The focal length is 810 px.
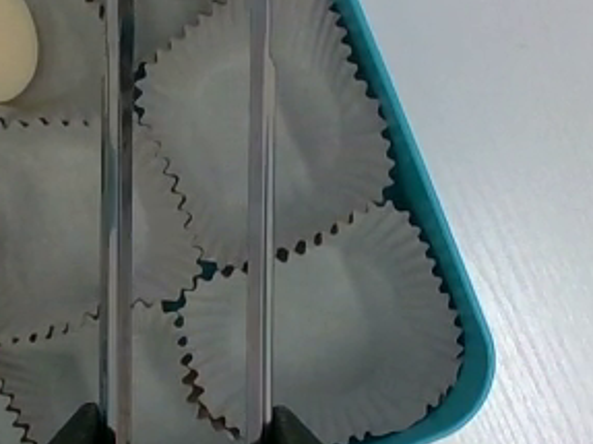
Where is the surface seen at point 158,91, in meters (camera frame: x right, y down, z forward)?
(-0.039, -0.036, 0.232)

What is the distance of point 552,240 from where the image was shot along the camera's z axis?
269mm

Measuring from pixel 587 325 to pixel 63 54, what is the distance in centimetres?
18.3

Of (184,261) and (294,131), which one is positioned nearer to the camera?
(184,261)

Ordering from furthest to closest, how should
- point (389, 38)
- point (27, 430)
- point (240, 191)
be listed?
point (389, 38), point (240, 191), point (27, 430)

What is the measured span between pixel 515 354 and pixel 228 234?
0.102m

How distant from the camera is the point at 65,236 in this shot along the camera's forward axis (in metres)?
0.230

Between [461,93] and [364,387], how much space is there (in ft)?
0.318

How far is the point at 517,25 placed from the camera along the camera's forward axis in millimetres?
272

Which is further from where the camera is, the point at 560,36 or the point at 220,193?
the point at 560,36

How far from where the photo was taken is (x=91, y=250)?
0.232m

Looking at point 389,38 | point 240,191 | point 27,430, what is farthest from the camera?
point 389,38

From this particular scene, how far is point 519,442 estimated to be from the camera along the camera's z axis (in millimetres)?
264

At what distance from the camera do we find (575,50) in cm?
27.4

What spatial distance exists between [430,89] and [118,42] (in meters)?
0.098

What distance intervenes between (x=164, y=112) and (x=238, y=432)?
9.4 cm

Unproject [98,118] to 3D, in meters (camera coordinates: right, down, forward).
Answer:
(-0.057, -0.029, 0.234)

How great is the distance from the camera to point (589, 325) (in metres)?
0.269

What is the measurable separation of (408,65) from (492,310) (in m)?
0.082

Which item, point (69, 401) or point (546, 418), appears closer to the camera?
point (69, 401)

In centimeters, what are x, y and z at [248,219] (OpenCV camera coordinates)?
(-1.4, 0.0, 24.3)

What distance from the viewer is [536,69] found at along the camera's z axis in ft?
0.893

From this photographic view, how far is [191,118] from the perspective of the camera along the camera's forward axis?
0.237 metres
